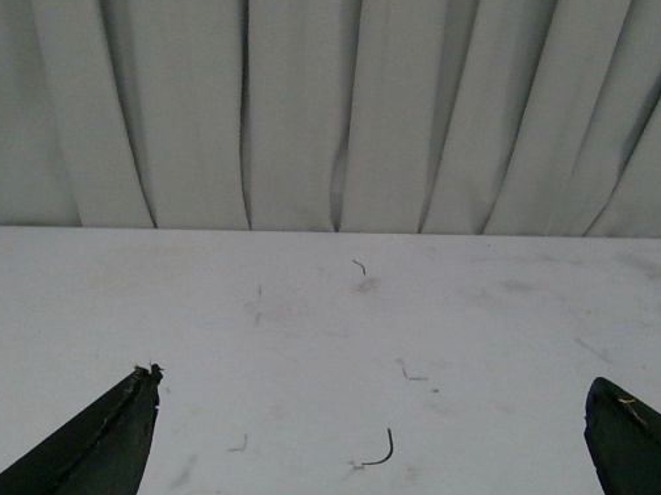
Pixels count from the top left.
1. How far back from the lens is point (x=485, y=380)?
A: 88.2cm B: 47.4cm
B
2. How far back from the lens is point (x=398, y=318)?
A: 54.9cm B: 29.5cm
A
3. How far back from the lens is point (x=597, y=422)?
A: 9.6cm B: 4.8cm C: 19.2cm D: 2.4cm
A
4. How far back from the lens is point (x=217, y=67)?
A: 26.1cm B: 12.1cm C: 56.3cm
C
5. How far back from the lens is point (x=5, y=331)?
A: 32.0cm B: 50.2cm C: 124.0cm D: 78.9cm
B
6. How far back from the lens is point (x=317, y=420)?
A: 42.1cm B: 199.6cm C: 118.8cm D: 70.7cm
A
7. How far away does point (x=149, y=205) sit from the point where this was shot?
A: 48.0cm B: 34.3cm C: 67.2cm
C
8. Kindly provide the distance between point (x=398, y=318) and point (x=597, y=422).
A: 85.9cm B: 45.5cm C: 162.1cm D: 306.0cm
B
